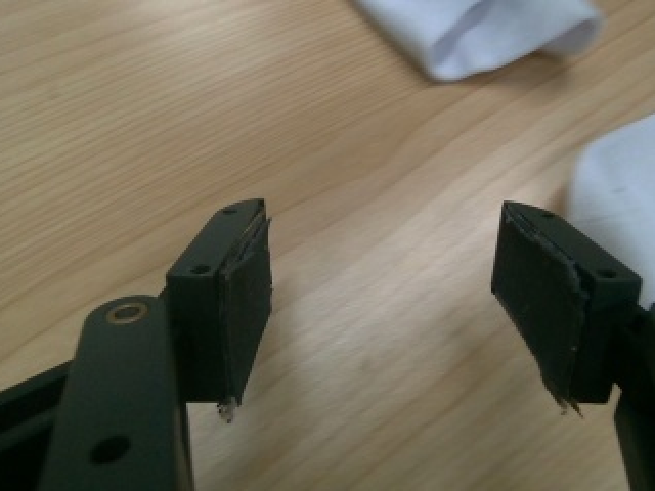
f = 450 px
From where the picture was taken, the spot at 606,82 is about 15 cm away.
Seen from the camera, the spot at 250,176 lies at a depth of 14 cm.
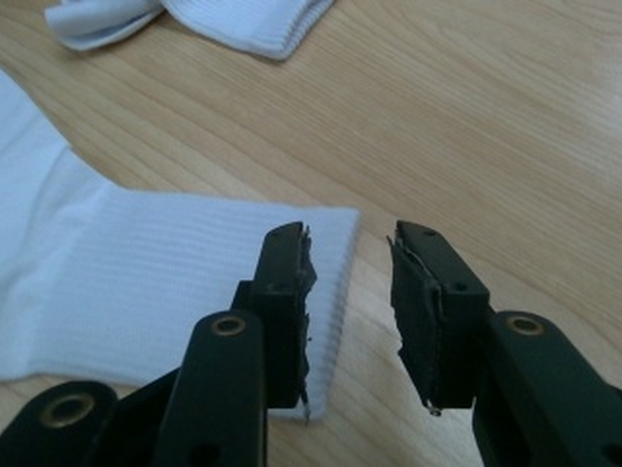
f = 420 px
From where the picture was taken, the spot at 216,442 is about 5 cm away.
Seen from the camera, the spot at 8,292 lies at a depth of 16 cm.
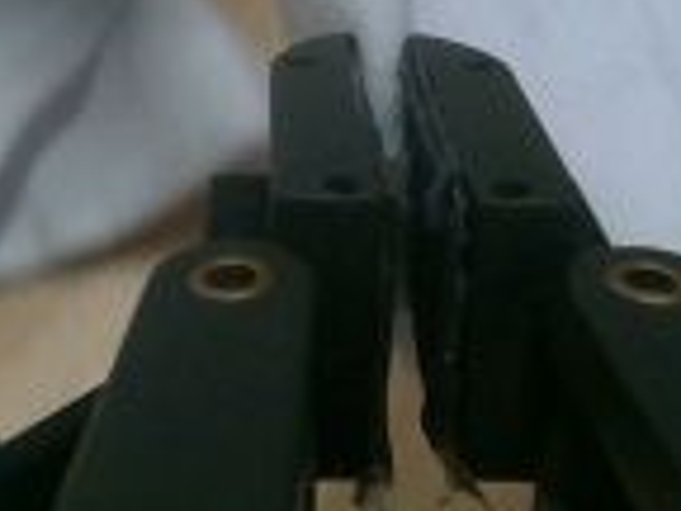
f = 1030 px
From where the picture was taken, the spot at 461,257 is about 9 cm away.
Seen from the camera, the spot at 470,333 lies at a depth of 9 cm.
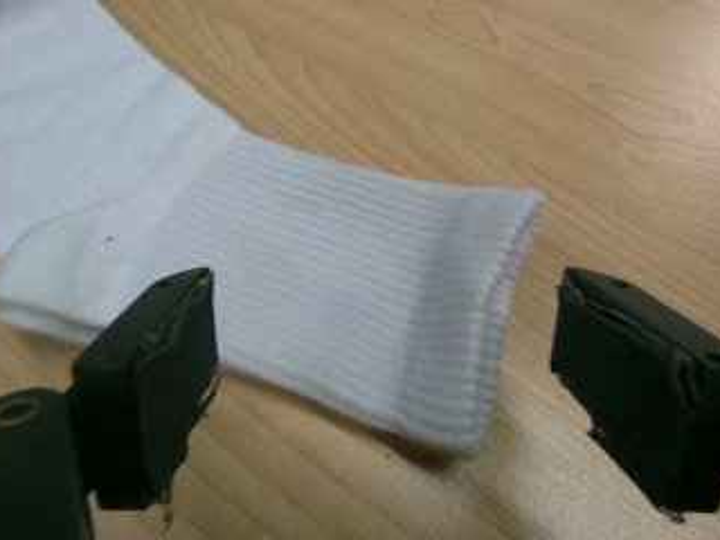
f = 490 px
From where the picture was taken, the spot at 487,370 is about 11 cm away.
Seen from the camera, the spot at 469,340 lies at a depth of 11 cm.
